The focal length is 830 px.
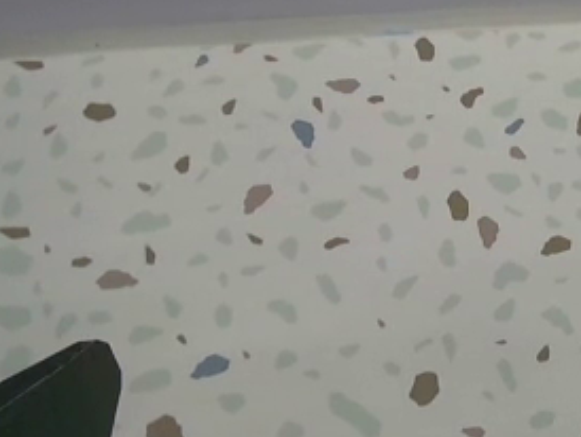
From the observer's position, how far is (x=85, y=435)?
0.449 feet

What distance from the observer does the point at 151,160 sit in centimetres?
49.4

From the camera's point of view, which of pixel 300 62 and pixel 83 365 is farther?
pixel 300 62

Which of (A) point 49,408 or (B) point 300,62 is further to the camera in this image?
(B) point 300,62

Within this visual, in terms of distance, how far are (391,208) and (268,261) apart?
77 millimetres

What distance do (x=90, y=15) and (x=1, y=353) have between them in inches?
9.28

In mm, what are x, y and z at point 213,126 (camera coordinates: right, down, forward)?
(-45, -55, 505)

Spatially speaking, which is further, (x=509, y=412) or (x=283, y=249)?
(x=283, y=249)

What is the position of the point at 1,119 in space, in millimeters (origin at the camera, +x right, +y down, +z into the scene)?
(-169, -58, 511)

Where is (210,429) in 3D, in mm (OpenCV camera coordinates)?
(-38, 103, 413)

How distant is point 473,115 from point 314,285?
0.152 m

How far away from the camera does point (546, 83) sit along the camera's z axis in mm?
516

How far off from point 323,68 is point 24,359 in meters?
0.244

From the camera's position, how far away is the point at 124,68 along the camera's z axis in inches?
20.82

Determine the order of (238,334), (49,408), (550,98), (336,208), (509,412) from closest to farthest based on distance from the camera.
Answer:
(49,408) → (509,412) → (238,334) → (336,208) → (550,98)

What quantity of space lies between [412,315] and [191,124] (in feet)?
0.581

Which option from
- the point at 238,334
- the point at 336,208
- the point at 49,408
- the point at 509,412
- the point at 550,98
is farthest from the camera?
the point at 550,98

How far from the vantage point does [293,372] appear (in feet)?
1.396

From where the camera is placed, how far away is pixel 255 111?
510mm

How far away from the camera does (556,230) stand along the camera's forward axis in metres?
0.462

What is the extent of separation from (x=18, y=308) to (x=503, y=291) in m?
0.257

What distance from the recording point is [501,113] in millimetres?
505

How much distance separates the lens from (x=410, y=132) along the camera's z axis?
1.639ft
